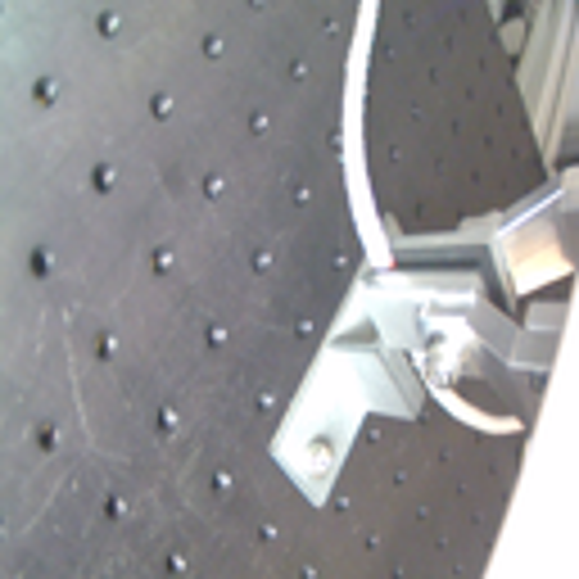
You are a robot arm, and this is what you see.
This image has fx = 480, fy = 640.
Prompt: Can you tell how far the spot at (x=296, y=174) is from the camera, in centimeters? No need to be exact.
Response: 17

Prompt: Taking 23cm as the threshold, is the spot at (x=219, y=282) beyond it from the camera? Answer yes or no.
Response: no

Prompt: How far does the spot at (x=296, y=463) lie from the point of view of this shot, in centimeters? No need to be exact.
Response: 16

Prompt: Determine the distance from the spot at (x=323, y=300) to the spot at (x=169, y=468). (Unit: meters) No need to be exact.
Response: 0.07

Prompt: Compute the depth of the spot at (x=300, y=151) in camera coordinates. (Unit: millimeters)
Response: 170

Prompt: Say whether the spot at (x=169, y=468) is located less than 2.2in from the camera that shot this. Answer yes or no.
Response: no

